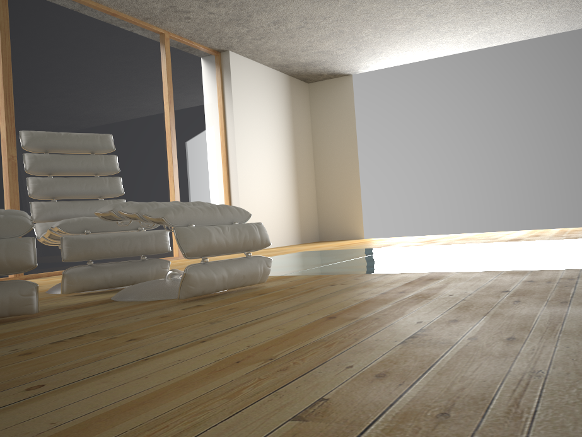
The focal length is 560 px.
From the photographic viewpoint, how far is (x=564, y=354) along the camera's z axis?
1038 mm

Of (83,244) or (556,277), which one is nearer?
(556,277)

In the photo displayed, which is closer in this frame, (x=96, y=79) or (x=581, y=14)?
(x=96, y=79)

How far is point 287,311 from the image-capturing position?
1.81 m

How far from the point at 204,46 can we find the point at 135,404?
6150 mm

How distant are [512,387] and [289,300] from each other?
1.25 m

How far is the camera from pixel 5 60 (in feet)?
14.2

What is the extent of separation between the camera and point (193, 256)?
2.27 meters

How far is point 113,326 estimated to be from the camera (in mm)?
1752

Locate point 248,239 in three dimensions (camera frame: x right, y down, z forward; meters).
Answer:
(-0.19, 0.10, 2.49)

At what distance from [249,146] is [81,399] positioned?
6177 millimetres

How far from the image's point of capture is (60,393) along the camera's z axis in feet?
3.39

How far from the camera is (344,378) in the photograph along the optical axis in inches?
38.9

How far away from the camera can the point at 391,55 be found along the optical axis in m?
7.41

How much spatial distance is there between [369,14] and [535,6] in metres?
1.81

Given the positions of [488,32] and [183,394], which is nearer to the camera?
[183,394]

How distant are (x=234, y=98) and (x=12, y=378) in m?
5.93

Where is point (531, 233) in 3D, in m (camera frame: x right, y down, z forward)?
(2.66, 0.17, 6.11)

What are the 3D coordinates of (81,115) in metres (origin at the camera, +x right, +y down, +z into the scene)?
(-1.85, -0.91, 4.96)

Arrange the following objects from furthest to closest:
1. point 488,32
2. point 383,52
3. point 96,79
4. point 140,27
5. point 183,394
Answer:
1. point 383,52
2. point 488,32
3. point 140,27
4. point 96,79
5. point 183,394

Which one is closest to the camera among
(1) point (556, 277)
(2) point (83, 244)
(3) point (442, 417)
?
(3) point (442, 417)

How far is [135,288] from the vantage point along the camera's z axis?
2.50 m

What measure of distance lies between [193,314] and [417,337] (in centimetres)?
87
